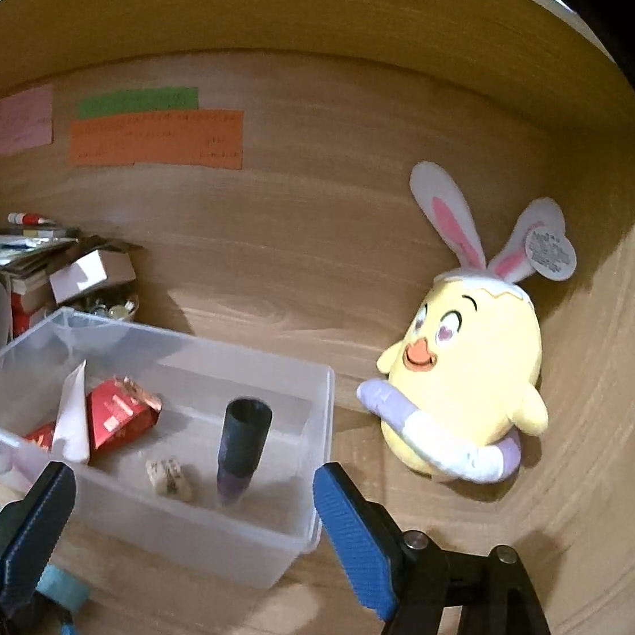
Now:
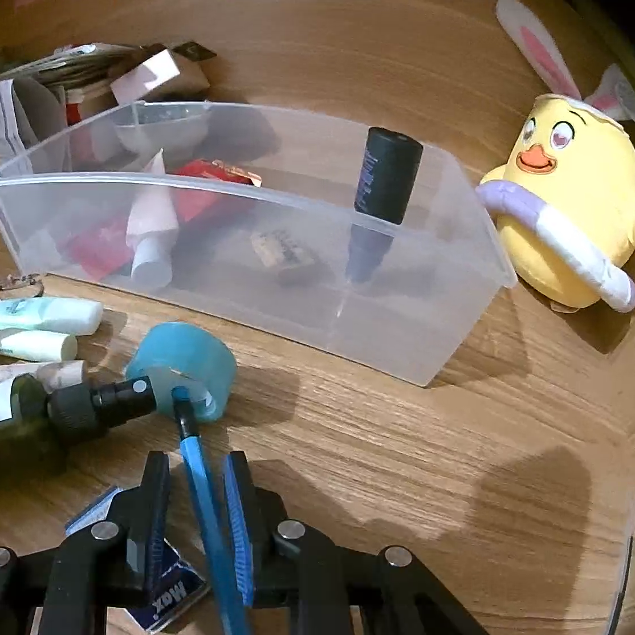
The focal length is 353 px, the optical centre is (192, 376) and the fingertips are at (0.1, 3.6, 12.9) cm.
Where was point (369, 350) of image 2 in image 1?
[219, 569]
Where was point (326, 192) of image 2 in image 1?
[224, 397]
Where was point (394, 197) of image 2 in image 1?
[244, 464]
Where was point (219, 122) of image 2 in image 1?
[135, 335]
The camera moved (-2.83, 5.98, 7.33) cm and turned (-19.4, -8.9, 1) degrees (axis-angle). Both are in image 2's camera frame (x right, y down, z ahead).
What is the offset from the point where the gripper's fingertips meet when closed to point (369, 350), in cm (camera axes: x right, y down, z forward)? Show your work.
In image 1: (219, 569)
Lens distortion: too large to triangulate
Depth by eye ≈ 14.3 cm
Right of the camera ≈ 7.9 cm
Down from the camera ≈ -1.2 cm
Offset = (right, down, depth) - fingertips = (7.9, -1.2, 14.3) - (0.1, 3.6, 12.9) = (7.8, -4.8, 1.4) cm
Between the fingers? no
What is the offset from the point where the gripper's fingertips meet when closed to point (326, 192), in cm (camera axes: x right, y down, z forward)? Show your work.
In image 1: (224, 397)
Lens distortion: too large to triangulate
Depth by eye ≈ 23.0 cm
Right of the camera ≈ 10.4 cm
Down from the camera ≈ -14.1 cm
Offset = (right, down, depth) - fingertips = (10.4, -14.1, 23.0) - (0.1, 3.6, 12.9) = (10.3, -17.7, 10.1) cm
Between the fingers? no
